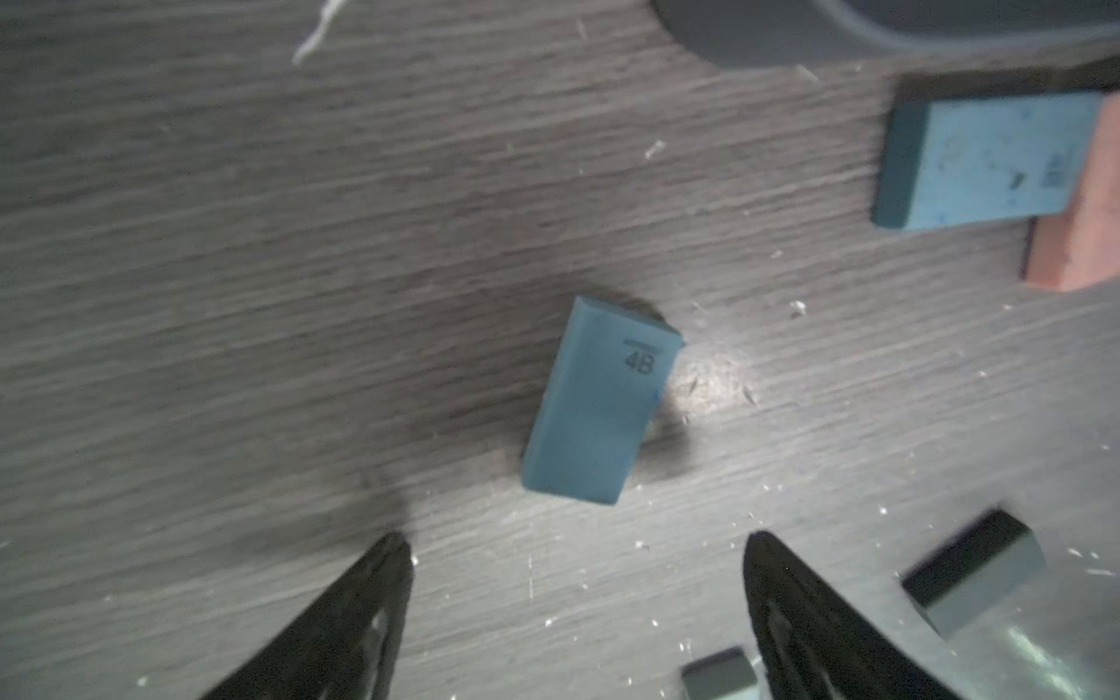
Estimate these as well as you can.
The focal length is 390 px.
**If the black eraser at pixel 993,555 were turned to face away from the blue eraser at pixel 616,356, which way would it face in the image, left or right?**
Right.

**If the image centre were the origin and the x-axis pointed left, would the black eraser at pixel 993,555's x value be positive or negative?**
Negative.

**If the gripper always grabs whichever remaining object is closest to the camera, would it grab the grey eraser at pixel 721,676 later than the blue eraser at pixel 616,356?**
Yes.

**Were the two exactly the same model, which would appear bigger in this gripper's view, the grey eraser at pixel 721,676 or the blue eraser at pixel 616,356?**
The blue eraser.

